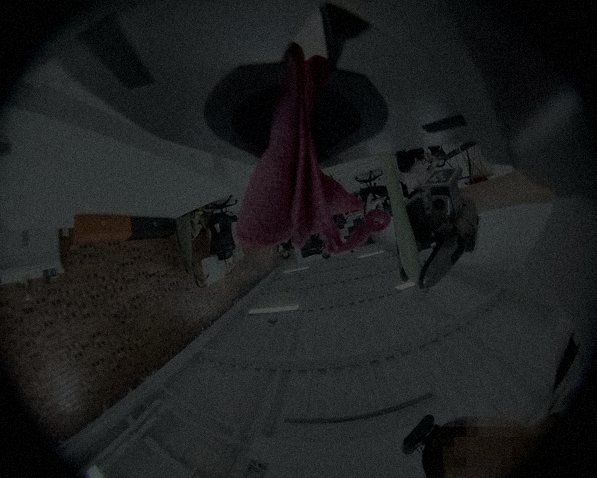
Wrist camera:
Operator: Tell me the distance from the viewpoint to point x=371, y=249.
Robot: 18.6 ft
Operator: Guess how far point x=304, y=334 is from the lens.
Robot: 8.0 ft
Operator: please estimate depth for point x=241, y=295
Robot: 12.5 ft
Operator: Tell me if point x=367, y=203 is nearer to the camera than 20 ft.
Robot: Yes
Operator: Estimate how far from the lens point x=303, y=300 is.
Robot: 12.9 ft
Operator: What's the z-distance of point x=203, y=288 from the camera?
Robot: 8.4 ft
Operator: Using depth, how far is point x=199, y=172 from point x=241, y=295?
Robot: 13.5 ft
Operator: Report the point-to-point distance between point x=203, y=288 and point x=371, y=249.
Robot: 20.1 ft
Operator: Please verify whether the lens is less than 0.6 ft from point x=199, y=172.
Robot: No
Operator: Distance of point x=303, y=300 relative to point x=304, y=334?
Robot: 4.9 ft
